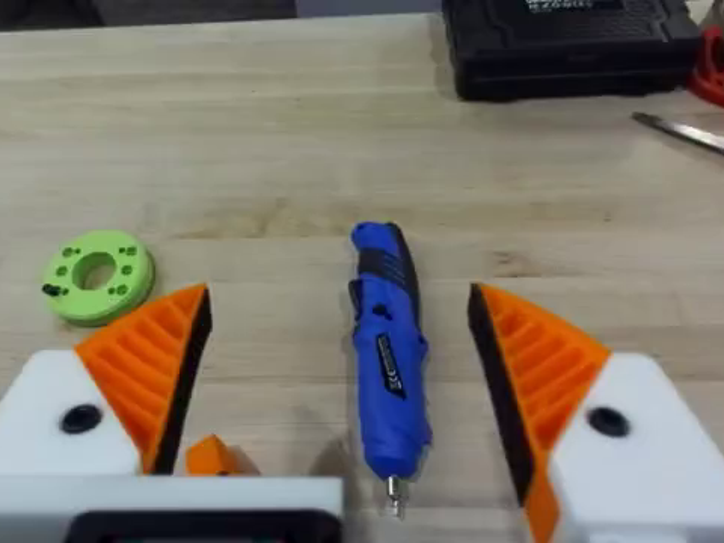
**Compute the norm of the vector from point 346,64 to the screwdriver at pixel 386,355. Give it in mm. Number only.**
363

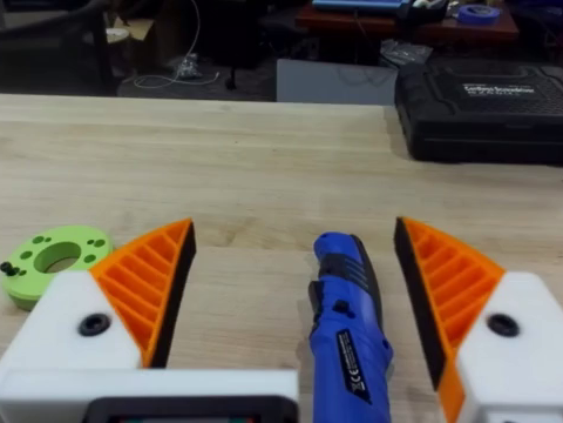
**Compute the norm of the vector from point 304,293 to the blue screwdriver at pixel 348,323. Give it in mm. Number only.**
77

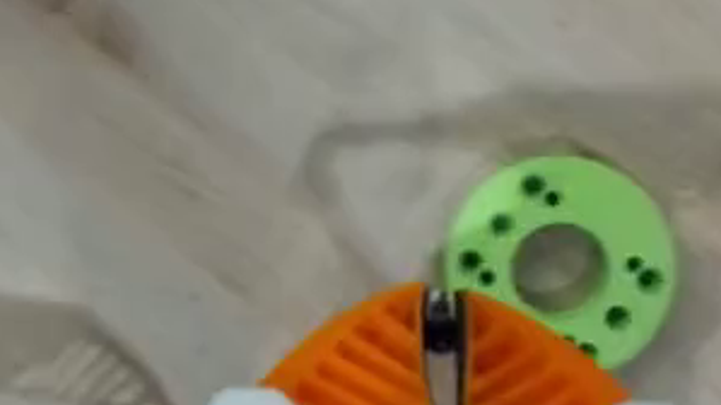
**Compute the norm of the vector from point 51,136 to point 75,235. Give it in mm. Number only.**
42

